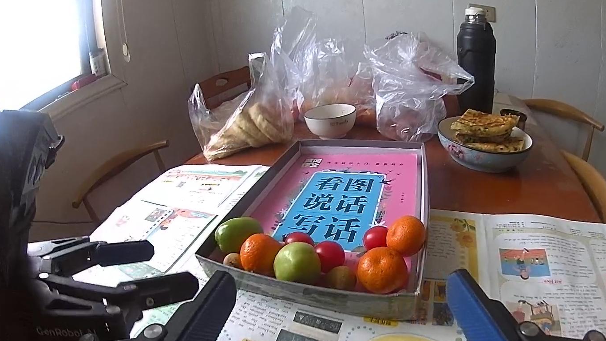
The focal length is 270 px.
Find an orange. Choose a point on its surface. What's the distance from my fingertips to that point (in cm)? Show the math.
Where the fingertips would meet: at (345, 270), depth ≈ 12.9 cm
Orange: at (381, 272), depth ≈ 21.5 cm
Ahead = object depth - fingertip depth = 21.5 - 12.9 = 8.6 cm
Right of the fingertips ≈ 3.0 cm
Down from the fingertips ≈ 2.7 cm
Straight-line distance = sqrt(ahead^2 + right^2 + down^2) = sqrt(8.6^2 + 3.0^2 + 2.7^2) = 9.5 cm
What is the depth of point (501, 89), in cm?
102.2
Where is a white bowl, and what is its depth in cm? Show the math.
Position in the image: (329, 122)
Opposite edges: (306, 123), (354, 120)
Span in pixels = sqrt((354 - 306)^2 + (123 - 120)^2) = 48 px
True span ≈ 10.2 cm
Distance = focal length * true span / span in pixels = 270 * 10.2 / 48 = 57.4 cm
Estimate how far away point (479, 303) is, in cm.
8.3
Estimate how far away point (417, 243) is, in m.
0.23
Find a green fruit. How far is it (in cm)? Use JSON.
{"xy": [235, 230], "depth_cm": 26.9}
